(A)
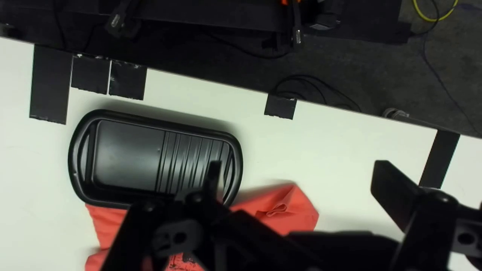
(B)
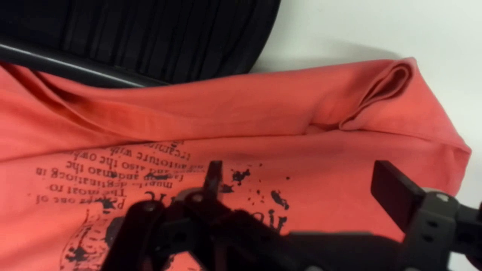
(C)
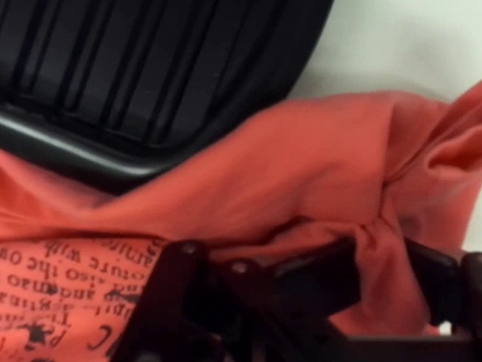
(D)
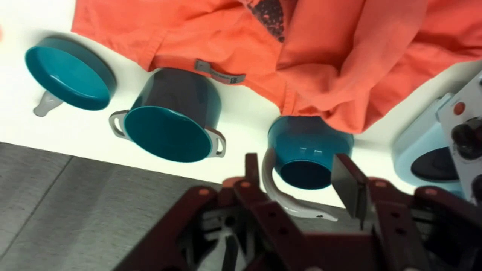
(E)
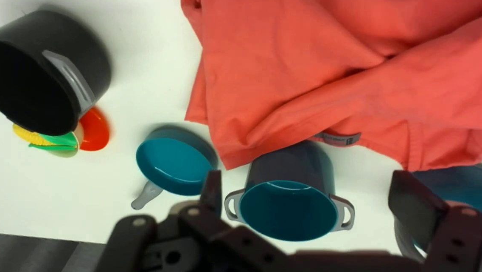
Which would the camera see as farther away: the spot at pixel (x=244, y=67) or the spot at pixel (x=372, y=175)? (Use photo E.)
the spot at pixel (x=372, y=175)
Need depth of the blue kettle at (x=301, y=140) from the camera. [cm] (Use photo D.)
36.1 centimeters
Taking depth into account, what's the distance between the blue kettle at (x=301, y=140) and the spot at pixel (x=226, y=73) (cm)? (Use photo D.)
13.1 centimeters
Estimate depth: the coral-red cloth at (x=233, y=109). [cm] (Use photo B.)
16.5 centimeters
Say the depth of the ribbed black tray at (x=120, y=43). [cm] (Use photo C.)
16.6 centimeters
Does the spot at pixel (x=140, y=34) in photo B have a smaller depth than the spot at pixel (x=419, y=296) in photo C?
no
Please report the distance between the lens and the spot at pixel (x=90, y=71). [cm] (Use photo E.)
32.9 centimeters
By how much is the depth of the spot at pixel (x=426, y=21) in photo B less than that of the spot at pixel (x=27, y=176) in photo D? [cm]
66.2 centimeters
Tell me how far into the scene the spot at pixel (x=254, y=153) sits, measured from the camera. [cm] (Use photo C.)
13.3 centimeters
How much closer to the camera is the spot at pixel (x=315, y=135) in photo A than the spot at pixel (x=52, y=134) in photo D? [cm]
10.0 centimeters
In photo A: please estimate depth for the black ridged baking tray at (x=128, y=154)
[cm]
44.3 centimeters
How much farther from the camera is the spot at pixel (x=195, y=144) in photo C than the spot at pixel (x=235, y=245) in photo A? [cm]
6.2 centimeters
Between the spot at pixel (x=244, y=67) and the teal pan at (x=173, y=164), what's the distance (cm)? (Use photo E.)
22.5 centimeters
